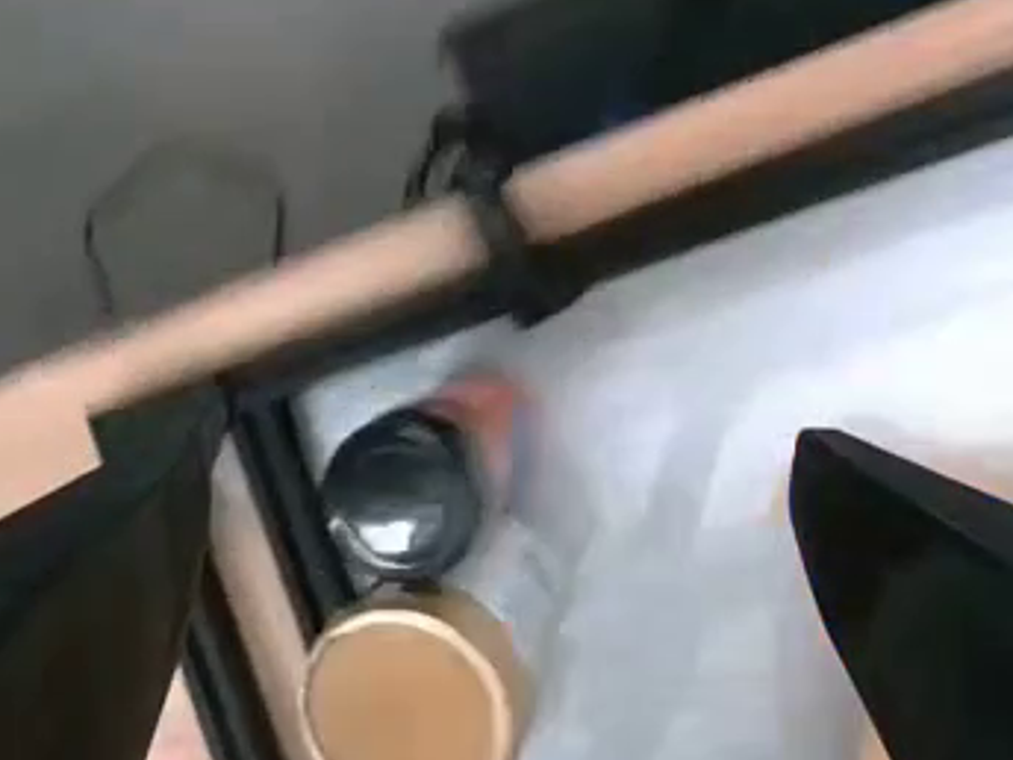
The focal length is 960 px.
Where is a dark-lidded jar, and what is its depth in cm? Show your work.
Location: (399, 490)
Opposite edges: (380, 417), (487, 524)
Size in the image = √((487 - 380)² + (524 - 417)²) = 151 px
Actual size ≈ 4.0 cm
Depth = focal length · actual size / size in the image = 960 · 4.0 / 151 = 25.4 cm
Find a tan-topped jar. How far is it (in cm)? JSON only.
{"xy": [407, 711], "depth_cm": 25.4}
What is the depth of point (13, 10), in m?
1.383
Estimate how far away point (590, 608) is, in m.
0.349
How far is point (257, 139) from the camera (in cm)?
128.2
